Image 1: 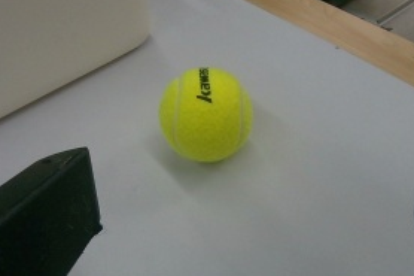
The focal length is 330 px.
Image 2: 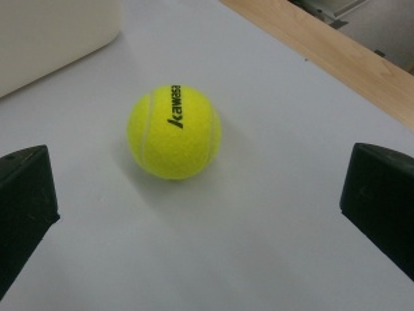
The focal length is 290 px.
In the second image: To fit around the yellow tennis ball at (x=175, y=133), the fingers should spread 0.06m.
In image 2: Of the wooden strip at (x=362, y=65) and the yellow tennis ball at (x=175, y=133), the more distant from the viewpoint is the wooden strip.
